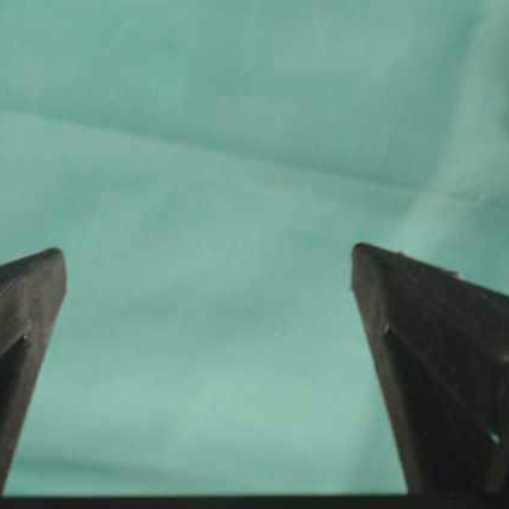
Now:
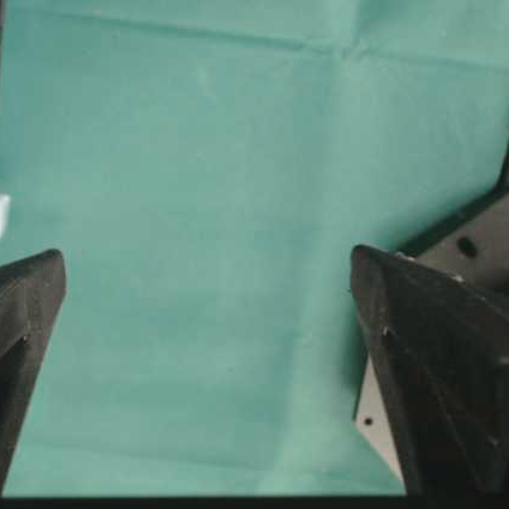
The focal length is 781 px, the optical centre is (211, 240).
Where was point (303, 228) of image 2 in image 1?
out of view
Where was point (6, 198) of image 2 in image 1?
out of view
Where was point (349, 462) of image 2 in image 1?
out of view
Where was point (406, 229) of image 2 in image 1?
out of view
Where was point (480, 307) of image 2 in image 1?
on the gripper
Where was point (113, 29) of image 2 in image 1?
out of view
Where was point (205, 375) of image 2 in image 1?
[367, 68]
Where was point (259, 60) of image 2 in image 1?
out of view
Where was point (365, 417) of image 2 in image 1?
out of view
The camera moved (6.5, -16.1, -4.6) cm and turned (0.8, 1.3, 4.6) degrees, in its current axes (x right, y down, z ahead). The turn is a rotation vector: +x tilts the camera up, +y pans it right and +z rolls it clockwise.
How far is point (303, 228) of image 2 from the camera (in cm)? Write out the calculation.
Match in image 1: out of view, so can't triangulate
Depth by eye ≈ 40.9 cm
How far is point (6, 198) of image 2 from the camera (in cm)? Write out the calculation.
Match in image 1: out of view, so can't triangulate
Depth by eye ≈ 40.0 cm
